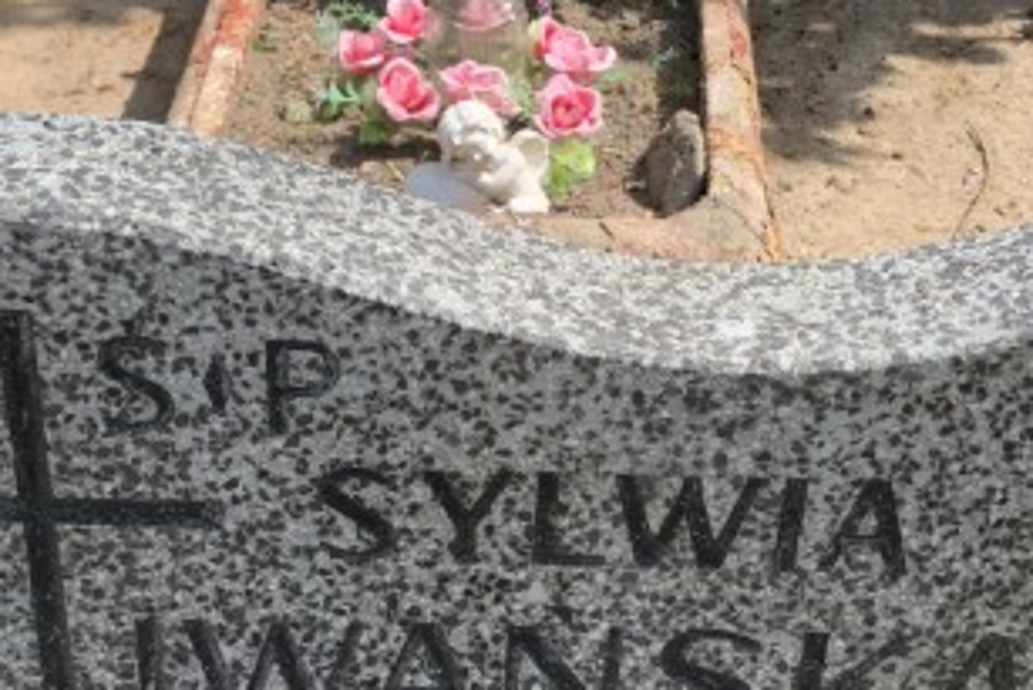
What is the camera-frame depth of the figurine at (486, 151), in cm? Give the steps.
Opposite edges: (405, 177), (548, 177)
Real size across the line of sight ≈ 17.9 cm
Size in pixels = 548 − 405 = 143 px
Focal length ≈ 1620 px
Depth = focal length × real size ÷ size in pixels = 1620 × 17.9 ÷ 143 = 202.8 cm
